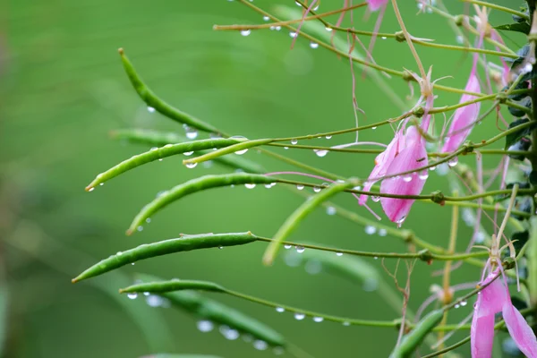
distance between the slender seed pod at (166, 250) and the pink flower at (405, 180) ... 2.6 inches
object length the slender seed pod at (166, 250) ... 1.9 inches
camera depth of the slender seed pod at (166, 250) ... 9.8 inches
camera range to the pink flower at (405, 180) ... 10.1 inches
